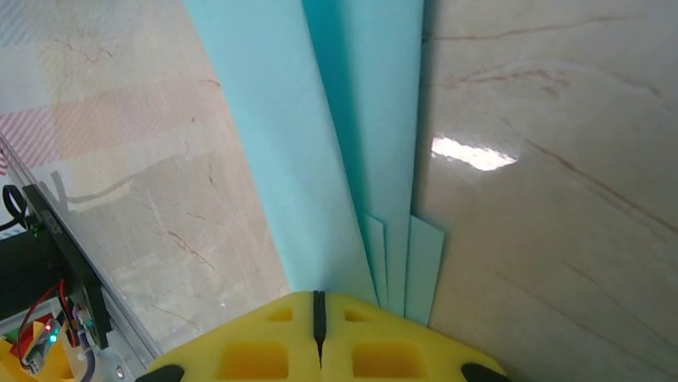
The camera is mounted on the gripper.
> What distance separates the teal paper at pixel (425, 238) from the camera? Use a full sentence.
The teal paper at pixel (425, 238) is at a depth of 7 cm.
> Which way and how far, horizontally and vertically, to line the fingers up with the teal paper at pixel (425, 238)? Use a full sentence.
For the TCP to aim directly at the teal paper at pixel (425, 238), the required in-plane correction is 2 cm to the right and 3 cm up.
